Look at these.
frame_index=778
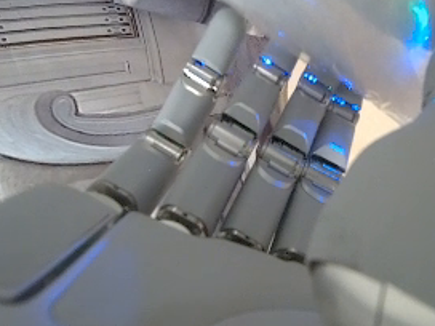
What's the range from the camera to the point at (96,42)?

0.516 metres

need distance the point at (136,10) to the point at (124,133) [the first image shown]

0.161 metres

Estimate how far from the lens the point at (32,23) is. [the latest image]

0.495 metres

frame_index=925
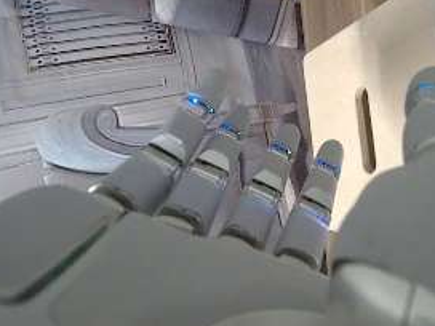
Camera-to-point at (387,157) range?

0.233 metres

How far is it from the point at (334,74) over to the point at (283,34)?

0.307 metres

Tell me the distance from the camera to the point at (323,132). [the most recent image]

0.321 metres

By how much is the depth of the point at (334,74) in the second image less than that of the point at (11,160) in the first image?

0.214 metres

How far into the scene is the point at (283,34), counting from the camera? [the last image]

0.572 metres

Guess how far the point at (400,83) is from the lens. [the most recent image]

0.212 metres

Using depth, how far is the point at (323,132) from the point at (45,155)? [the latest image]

0.382 metres

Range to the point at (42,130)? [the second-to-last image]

0.501 metres

